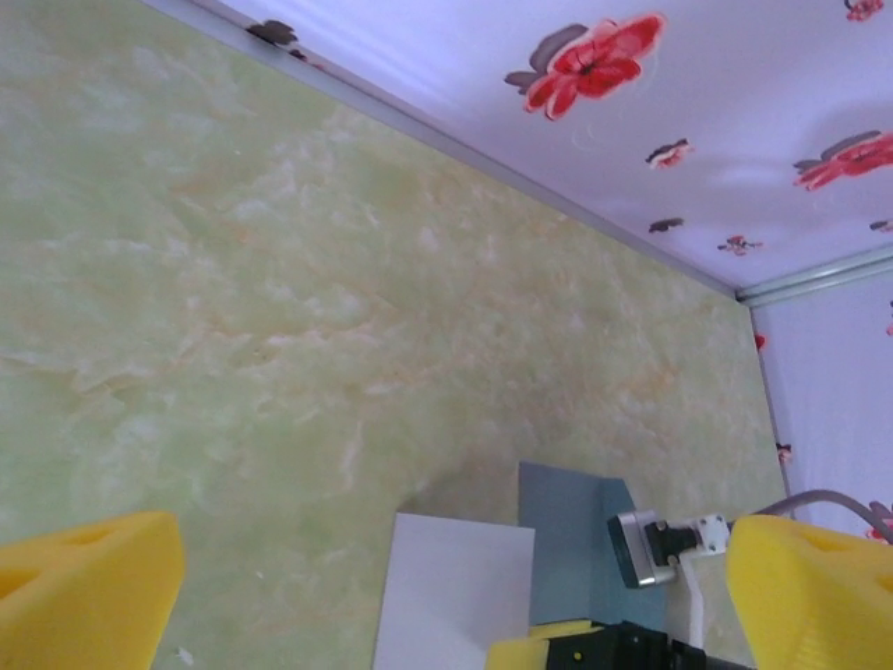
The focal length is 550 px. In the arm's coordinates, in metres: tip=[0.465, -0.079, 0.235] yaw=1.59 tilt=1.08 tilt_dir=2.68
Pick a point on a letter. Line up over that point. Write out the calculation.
Letter: at (454, 593)
Going straight down, the gripper lands at: (140, 532)
Gap right in the image ≈ 0.189 m
Gap up in the image ≈ -0.030 m
Image right, in the arm's axes = (cos(yaw), sin(yaw)) = (cos(1.59), sin(1.59)) = (-0.019, 1.000)
Image up, in the arm's axes = (-sin(yaw), cos(yaw)) = (-1.000, -0.019)
Move = gap right × image right + gap up × image up = 0.189 × (-0.019, 1.000) + (-0.030) × (-1.000, -0.019) = (0.026, 0.190) m
Goal = tip + move = (0.465, -0.079) + (0.026, 0.190) = (0.491, 0.111) m
Length of the move = √(0.026² + 0.190²) = 0.192 m
Lined up to begin with (within 0.02 m)? 0.192 ≥ 0.02, so no
